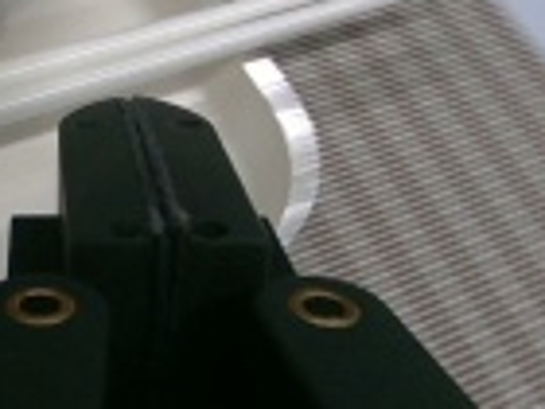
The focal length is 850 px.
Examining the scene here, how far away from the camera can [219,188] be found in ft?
0.282

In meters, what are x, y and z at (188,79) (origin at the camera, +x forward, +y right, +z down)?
(0.191, -0.019, -0.028)

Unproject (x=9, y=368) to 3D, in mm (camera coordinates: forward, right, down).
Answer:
(62, -19, 12)

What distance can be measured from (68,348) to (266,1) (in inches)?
6.33

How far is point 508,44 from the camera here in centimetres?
23.1

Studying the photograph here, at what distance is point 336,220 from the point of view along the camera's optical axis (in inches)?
7.45

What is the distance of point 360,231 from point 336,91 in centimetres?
3.6

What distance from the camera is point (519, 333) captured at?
0.190 m

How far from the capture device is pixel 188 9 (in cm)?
18.9

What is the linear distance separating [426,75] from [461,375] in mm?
73

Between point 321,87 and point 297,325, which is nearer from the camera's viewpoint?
point 297,325

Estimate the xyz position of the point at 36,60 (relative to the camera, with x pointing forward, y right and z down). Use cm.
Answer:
(18.1, -5.2, -3.2)

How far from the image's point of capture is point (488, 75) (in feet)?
0.731

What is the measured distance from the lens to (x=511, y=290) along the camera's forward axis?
19.4cm

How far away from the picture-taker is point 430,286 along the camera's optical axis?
7.42 inches

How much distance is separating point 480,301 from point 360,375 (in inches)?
5.03

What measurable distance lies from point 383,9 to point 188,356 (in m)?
0.161

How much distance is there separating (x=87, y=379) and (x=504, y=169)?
163 mm

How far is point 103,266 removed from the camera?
7.6 centimetres
